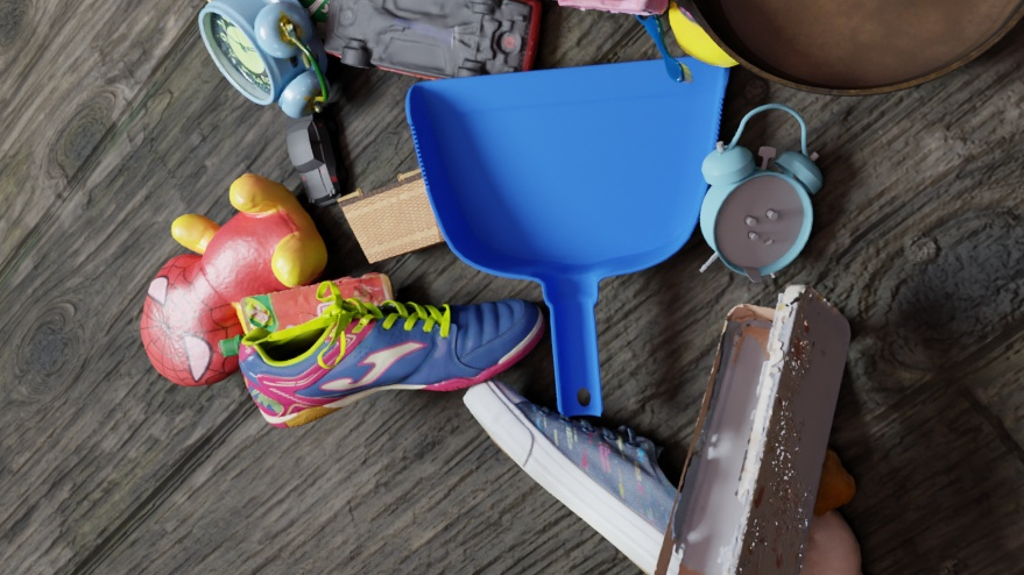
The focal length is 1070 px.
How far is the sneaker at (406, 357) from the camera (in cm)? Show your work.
Edge pixels: (239, 369), (539, 307)
Physical span across the view ~ 24.0 cm
Apparent span = sqrt((539 - 239)**2 + (369 - 307)**2) = 306 px
Depth = focal length * physical span / apparent span = 1070 * 24.0 / 306 = 83.9 cm
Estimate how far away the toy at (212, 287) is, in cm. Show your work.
Edge pixels: (293, 194), (149, 360)
Physical span across the view ~ 20.2 cm
Apparent span = sqrt((293 - 149)**2 + (360 - 194)**2) = 220 px
Depth = focal length * physical span / apparent span = 1070 * 20.2 / 220 = 98.2 cm
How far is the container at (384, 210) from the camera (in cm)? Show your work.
Edge pixels: (352, 232), (430, 205)
Physical span across the view ~ 6.9 cm
Apparent span = sqrt((430 - 352)**2 + (232 - 205)**2) = 83 px
Depth = focal length * physical span / apparent span = 1070 * 6.9 / 83 = 89.0 cm
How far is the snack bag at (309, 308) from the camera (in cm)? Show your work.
Edge pixels: (219, 343), (391, 283)
Physical span across the view ~ 15.5 cm
Apparent span = sqrt((391 - 219)**2 + (343 - 283)**2) = 182 px
Depth = focal length * physical span / apparent span = 1070 * 15.5 / 182 = 91.1 cm
